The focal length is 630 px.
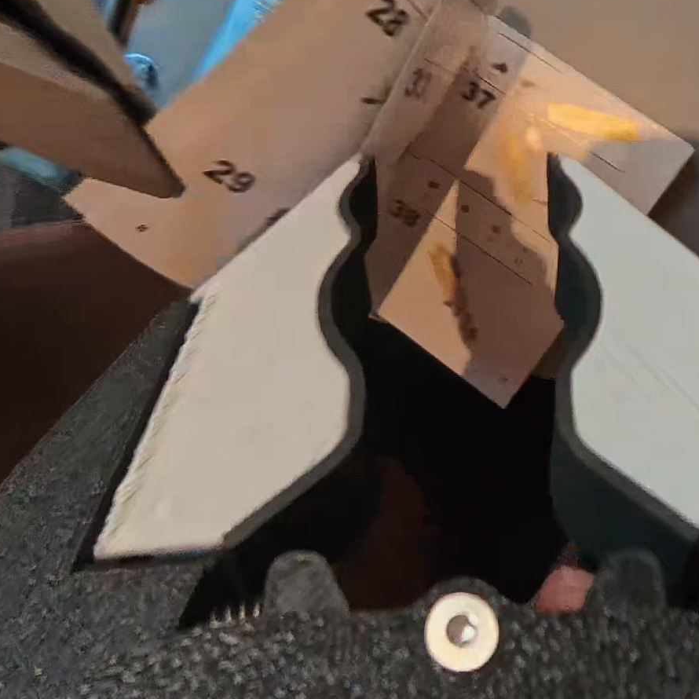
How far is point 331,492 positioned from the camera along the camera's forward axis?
7.5cm

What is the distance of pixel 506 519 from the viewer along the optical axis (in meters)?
0.28

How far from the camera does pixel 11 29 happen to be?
0.479ft

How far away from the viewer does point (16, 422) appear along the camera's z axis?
21.9cm

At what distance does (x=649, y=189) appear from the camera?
0.21 meters

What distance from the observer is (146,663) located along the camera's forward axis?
5.9 cm

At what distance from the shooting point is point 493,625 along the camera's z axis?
0.06m

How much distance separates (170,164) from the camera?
0.16 meters

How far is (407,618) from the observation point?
5.8 centimetres
